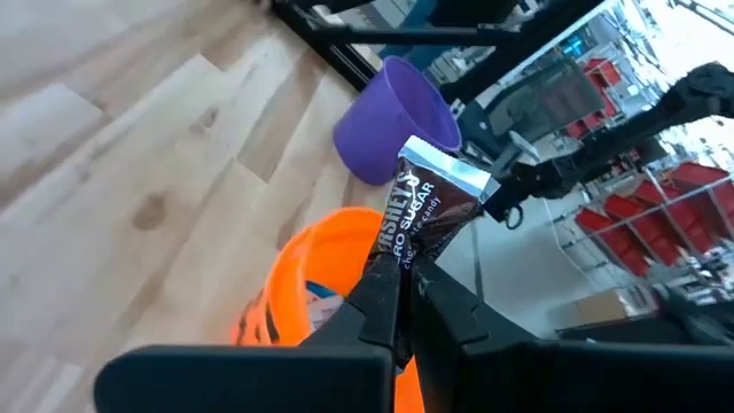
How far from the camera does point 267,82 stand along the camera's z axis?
46.4cm

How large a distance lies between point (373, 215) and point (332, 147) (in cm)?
23.5

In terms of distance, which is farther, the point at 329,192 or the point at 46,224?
the point at 329,192

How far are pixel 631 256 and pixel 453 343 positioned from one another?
5.086 m

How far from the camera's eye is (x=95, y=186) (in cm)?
26.2

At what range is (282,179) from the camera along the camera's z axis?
0.400 m

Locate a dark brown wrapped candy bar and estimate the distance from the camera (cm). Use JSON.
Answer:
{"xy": [427, 212], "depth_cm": 10.7}

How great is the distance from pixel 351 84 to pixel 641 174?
4750mm

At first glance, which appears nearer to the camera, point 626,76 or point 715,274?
point 715,274

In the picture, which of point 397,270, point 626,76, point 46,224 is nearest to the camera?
point 397,270

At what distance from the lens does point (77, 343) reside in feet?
0.702

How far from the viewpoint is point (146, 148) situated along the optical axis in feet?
0.998

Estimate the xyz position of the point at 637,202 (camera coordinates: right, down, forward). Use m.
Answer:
(2.942, -0.079, 4.042)

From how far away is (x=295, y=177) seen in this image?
0.415m

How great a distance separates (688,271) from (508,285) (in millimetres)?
2572

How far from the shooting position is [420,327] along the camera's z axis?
8.4cm

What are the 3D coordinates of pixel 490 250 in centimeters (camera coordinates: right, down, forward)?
(96.8, 32.8, 297.3)

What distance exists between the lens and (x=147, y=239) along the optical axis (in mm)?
270
